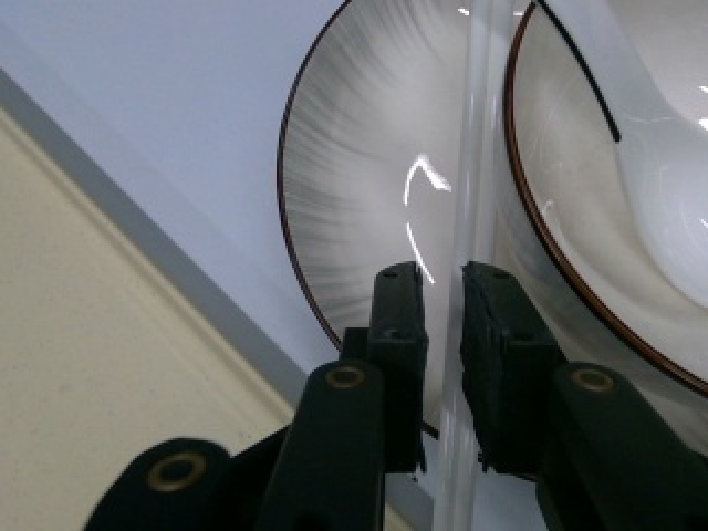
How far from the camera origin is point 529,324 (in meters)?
0.08

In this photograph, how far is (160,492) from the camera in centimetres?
5.4

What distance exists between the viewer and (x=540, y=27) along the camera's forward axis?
0.315 feet

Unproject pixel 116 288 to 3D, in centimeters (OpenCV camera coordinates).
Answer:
(-7.8, 0.8, 16.4)

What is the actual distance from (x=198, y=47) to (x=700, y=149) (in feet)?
0.61

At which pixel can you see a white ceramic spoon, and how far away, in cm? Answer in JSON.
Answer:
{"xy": [700, 209], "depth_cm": 14.5}

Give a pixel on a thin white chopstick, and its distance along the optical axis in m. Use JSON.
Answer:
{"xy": [467, 189], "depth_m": 0.154}

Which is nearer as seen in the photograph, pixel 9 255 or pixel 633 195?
pixel 633 195

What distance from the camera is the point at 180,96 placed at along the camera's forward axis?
7.27 inches

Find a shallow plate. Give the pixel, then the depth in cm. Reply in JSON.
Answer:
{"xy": [361, 209], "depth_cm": 15.6}

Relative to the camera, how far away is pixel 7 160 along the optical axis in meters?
0.18

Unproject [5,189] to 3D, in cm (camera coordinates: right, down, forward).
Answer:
(-12.2, -2.7, 17.8)

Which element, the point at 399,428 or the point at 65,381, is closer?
the point at 399,428

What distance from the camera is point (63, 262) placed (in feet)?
0.55

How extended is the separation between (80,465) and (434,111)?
0.16 m

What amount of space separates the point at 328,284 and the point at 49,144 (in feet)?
0.41

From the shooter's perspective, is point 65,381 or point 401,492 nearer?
point 401,492

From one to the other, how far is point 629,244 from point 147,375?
0.516 feet

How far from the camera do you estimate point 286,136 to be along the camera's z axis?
14.1 centimetres

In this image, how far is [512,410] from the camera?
0.07 meters
